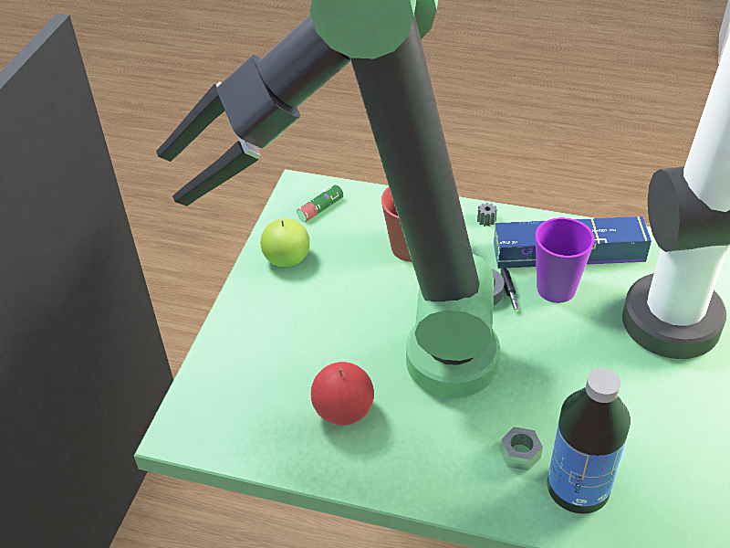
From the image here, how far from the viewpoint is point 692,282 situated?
1039 mm

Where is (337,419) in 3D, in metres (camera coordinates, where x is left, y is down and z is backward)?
(0.030, 0.157, -1.015)

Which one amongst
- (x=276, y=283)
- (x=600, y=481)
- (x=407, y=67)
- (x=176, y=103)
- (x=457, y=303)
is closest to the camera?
(x=407, y=67)

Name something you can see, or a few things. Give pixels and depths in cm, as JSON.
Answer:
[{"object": "nut", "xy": [526, 440], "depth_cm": 101.5}, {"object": "gear", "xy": [486, 214], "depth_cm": 125.4}]

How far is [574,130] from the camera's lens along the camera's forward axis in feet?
8.309

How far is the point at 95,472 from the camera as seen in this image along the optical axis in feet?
5.264

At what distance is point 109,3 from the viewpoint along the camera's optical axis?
3084 millimetres

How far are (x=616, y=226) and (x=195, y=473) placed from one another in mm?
605

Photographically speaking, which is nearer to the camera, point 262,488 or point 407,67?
point 407,67

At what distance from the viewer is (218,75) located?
2769 mm

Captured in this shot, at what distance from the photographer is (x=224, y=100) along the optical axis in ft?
2.940

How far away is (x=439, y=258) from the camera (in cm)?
94.4

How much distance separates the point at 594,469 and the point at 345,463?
0.266 meters

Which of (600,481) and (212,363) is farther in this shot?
(212,363)

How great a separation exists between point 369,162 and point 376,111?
64.70 inches

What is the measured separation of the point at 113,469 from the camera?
1.672 meters

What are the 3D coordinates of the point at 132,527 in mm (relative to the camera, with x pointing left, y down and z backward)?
(429, 468, -1737)

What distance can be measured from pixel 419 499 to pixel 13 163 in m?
0.683
